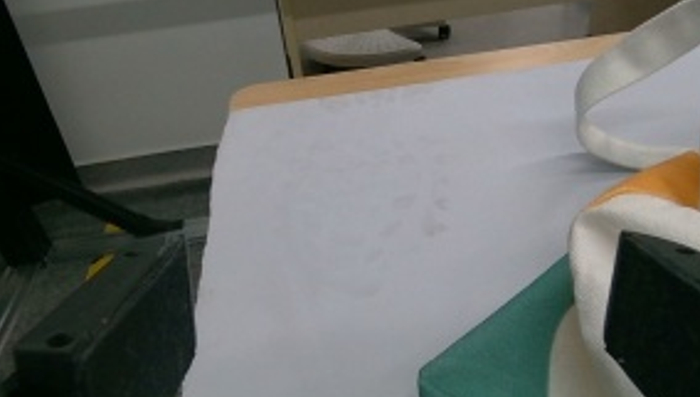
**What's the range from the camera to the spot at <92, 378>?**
The depth of the spot at <92, 378> is 2.5 in.

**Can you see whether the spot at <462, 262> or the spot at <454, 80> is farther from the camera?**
Of the two, the spot at <462, 262> and the spot at <454, 80>, the farther is the spot at <454, 80>.

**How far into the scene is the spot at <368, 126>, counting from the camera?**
From the lens, the spot at <368, 126> is about 14.8 in away.

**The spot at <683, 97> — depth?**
Relative to the camera, the spot at <683, 97> sits at a depth of 14.4 in.

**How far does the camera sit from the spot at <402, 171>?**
The spot at <402, 171> appears at a camera distance of 12.8 in.

